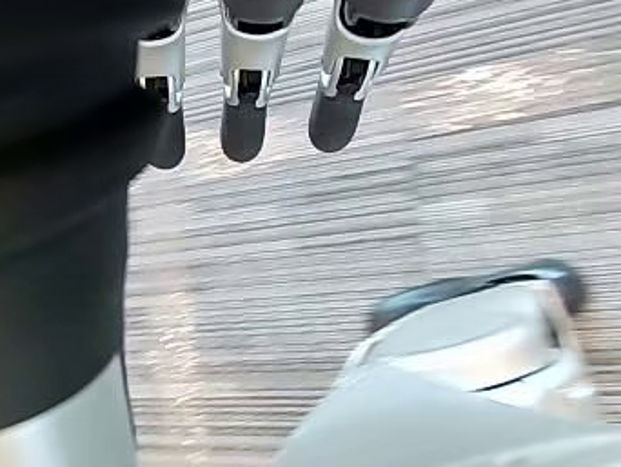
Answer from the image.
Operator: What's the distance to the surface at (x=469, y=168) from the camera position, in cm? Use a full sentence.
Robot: In camera coordinates, the surface at (x=469, y=168) has a depth of 54.5 centimetres.
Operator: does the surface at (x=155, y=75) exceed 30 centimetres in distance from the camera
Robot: No.
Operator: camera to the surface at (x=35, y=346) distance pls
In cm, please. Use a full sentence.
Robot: Looking through the camera, the surface at (x=35, y=346) is about 5.7 centimetres away.
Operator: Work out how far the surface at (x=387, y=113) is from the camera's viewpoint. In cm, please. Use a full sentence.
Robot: Along the camera's viewing axis, the surface at (x=387, y=113) is 55.5 centimetres out.
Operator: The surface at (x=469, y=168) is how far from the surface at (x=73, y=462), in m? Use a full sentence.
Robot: Going straight from the surface at (x=73, y=462) to the surface at (x=469, y=168) covers 0.518 metres.
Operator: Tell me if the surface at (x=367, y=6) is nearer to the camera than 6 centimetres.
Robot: No.
